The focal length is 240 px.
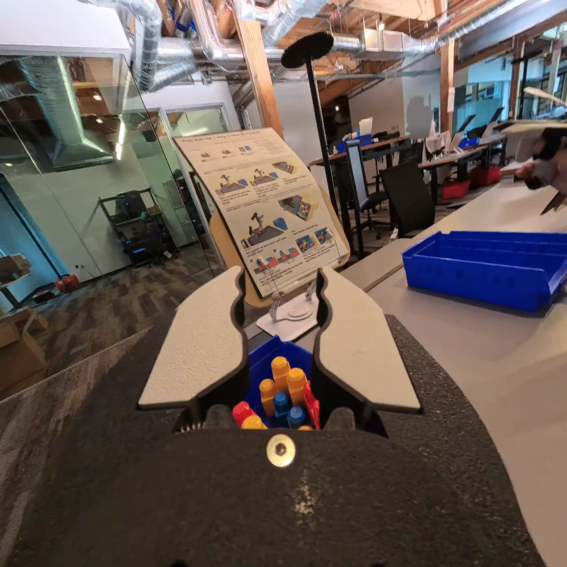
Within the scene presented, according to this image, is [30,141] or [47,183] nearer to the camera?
[30,141]

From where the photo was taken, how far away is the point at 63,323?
11.782ft

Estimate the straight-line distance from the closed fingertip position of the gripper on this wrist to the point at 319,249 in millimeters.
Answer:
481

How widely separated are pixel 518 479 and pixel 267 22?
3.686 meters

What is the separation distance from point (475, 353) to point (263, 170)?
1.937ft

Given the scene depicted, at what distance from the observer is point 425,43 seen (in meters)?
4.511

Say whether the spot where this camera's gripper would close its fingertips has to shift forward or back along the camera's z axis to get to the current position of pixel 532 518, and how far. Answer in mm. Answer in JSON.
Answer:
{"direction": "forward", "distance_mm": 95}

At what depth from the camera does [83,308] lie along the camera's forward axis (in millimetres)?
4059

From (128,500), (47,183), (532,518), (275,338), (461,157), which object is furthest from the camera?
(47,183)

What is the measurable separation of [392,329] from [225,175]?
558 millimetres

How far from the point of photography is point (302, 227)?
1.958ft

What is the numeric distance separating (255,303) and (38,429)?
2.150 m

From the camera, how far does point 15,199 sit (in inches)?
189.19

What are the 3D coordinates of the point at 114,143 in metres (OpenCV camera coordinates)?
(-3.307, -2.747, 4.654)

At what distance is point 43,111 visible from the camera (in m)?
3.401

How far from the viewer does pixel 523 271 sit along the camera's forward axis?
0.466m

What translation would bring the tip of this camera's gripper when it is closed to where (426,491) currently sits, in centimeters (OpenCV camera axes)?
(2.7, 4.6, -10.0)

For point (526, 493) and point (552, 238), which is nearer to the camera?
point (526, 493)

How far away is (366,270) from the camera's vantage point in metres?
0.861

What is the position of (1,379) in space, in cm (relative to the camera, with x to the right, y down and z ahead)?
(-263.6, 89.3, 222.5)

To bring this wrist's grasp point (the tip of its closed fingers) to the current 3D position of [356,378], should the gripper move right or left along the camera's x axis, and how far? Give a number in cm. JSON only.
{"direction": "right", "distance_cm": 2.2}

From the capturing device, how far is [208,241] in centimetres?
455.4

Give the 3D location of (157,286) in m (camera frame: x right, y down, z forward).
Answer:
(-2.159, 0.058, 4.067)

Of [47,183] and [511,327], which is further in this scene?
[47,183]

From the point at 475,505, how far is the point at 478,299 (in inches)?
26.05

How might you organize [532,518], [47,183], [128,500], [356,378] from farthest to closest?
[47,183] > [532,518] > [356,378] > [128,500]

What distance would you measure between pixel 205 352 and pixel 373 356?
0.053 m
